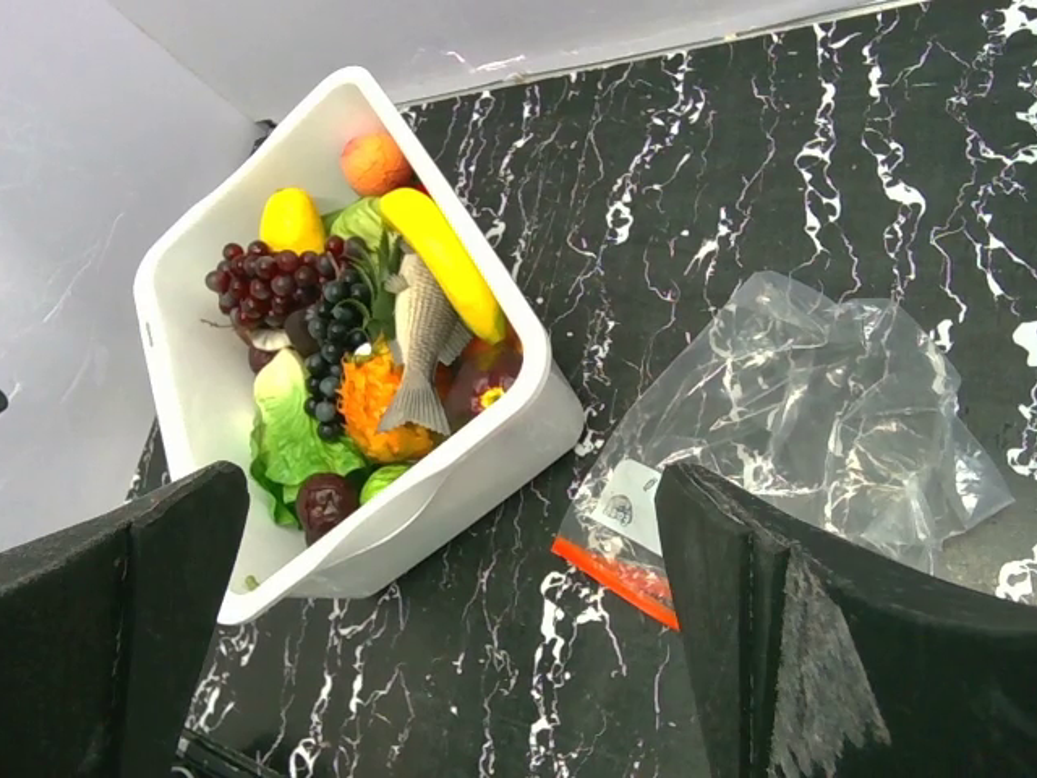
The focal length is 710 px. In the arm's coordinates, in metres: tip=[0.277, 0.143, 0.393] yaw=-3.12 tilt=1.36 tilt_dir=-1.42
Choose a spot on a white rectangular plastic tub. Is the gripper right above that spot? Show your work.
White rectangular plastic tub: pixel (456, 474)
Where the gripper would land: (772, 640)
Error right in the image ~ -0.164 m
Error up in the image ~ 0.108 m
Image right, in the arm's axes = (cos(yaw), sin(yaw)) = (cos(-3.12), sin(-3.12)) = (-1.000, -0.022)
Image up, in the arm's axes = (-sin(yaw), cos(yaw)) = (0.022, -1.000)
Move = error right * image right + error up * image up = -0.164 * (-1.000, -0.022) + 0.108 * (0.022, -1.000) = (0.166, -0.104) m
New position = tip + move = (0.277, 0.143) + (0.166, -0.104) = (0.443, 0.039) m
Distance to move = sqrt(0.166**2 + (-0.104)**2) = 0.196 m
Lined up (within 0.02 m)? 0.196 >= 0.02, so no
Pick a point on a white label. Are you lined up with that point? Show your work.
White label: pixel (623, 511)
Where the gripper would land: (772, 640)
Error right in the image ~ -0.078 m
Error up in the image ~ 0.088 m
Image right, in the arm's axes = (cos(yaw), sin(yaw)) = (cos(-3.12), sin(-3.12)) = (-1.000, -0.022)
Image up, in the arm's axes = (-sin(yaw), cos(yaw)) = (0.022, -1.000)
Move = error right * image right + error up * image up = -0.078 * (-1.000, -0.022) + 0.088 * (0.022, -1.000) = (0.080, -0.086) m
New position = tip + move = (0.277, 0.143) + (0.080, -0.086) = (0.357, 0.057) m
Distance to move = sqrt(0.080**2 + (-0.086)**2) = 0.117 m
Lined up (within 0.02 m)? 0.117 >= 0.02, so no
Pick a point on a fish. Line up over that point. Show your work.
Fish: pixel (433, 333)
Where the gripper would land: (772, 640)
Error right in the image ~ -0.189 m
Error up in the image ~ 0.228 m
Image right, in the arm's axes = (cos(yaw), sin(yaw)) = (cos(-3.12), sin(-3.12)) = (-1.000, -0.022)
Image up, in the arm's axes = (-sin(yaw), cos(yaw)) = (0.022, -1.000)
Move = error right * image right + error up * image up = -0.189 * (-1.000, -0.022) + 0.228 * (0.022, -1.000) = (0.194, -0.224) m
New position = tip + move = (0.277, 0.143) + (0.194, -0.224) = (0.471, -0.081) m
Distance to move = sqrt(0.194**2 + (-0.224)**2) = 0.296 m
Already lined up (within 0.02 m)? 0.296 >= 0.02, so no
